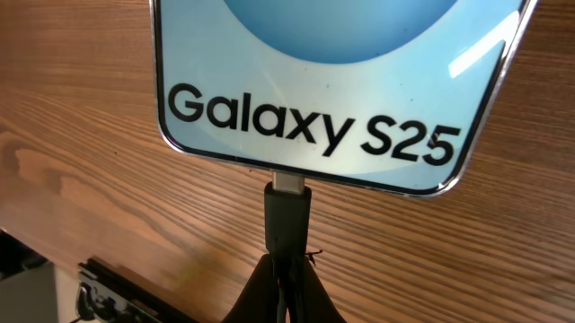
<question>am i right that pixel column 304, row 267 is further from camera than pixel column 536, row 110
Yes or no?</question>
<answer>No</answer>
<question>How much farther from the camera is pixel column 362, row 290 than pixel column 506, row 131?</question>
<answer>Pixel column 362, row 290 sits 2.6 inches further back.</answer>
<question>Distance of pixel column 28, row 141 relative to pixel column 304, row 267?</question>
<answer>Straight line: 21.9 inches.</answer>
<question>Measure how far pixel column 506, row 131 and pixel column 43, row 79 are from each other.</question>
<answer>Just about 20.9 inches.</answer>
